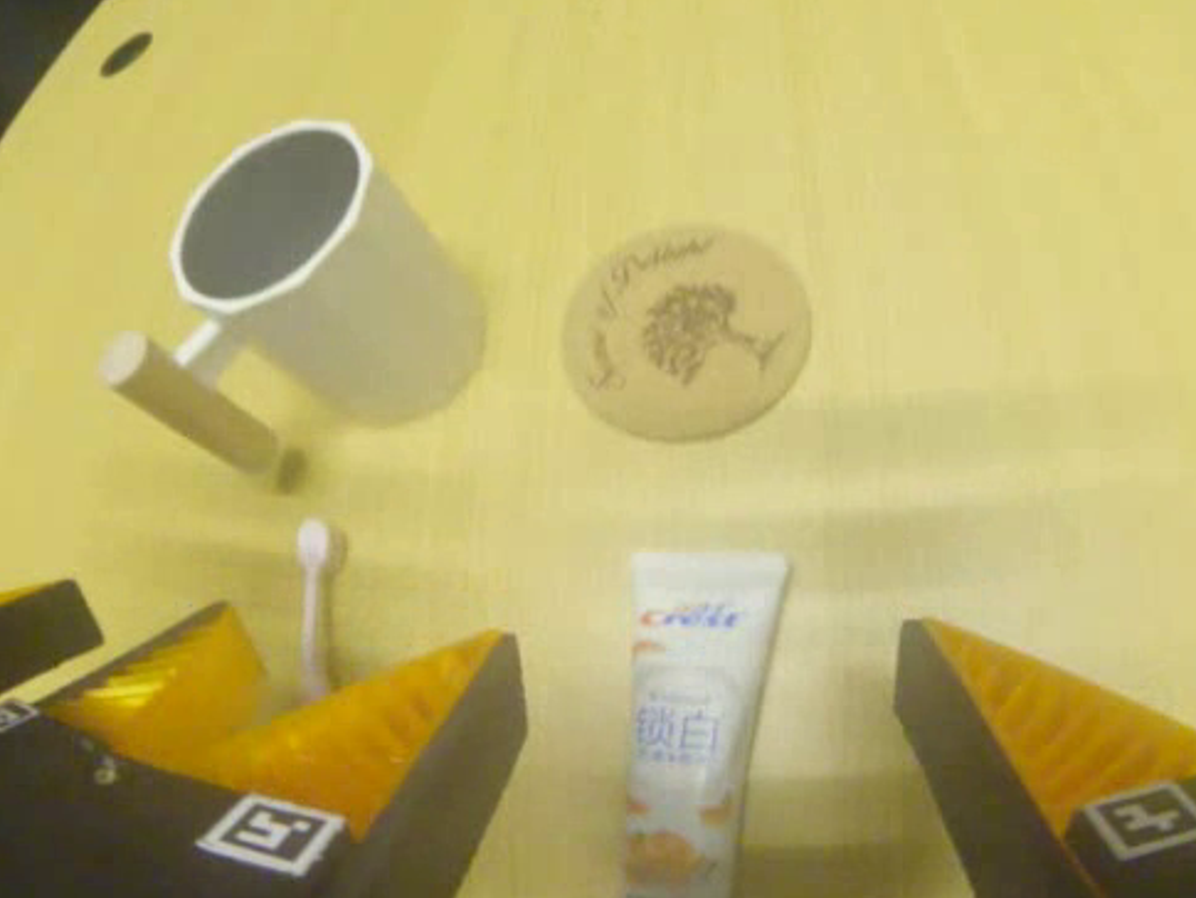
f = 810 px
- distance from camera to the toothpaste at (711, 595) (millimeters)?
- Roughly 242 mm.
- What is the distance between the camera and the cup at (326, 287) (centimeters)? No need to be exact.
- Its depth is about 22 cm.
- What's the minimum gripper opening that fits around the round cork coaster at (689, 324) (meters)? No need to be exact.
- Around 0.09 m across.
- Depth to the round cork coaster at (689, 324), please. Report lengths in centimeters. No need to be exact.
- The round cork coaster at (689, 324) sits about 31 cm away.
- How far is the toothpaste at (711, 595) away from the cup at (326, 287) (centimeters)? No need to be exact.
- It comes to 16 cm.
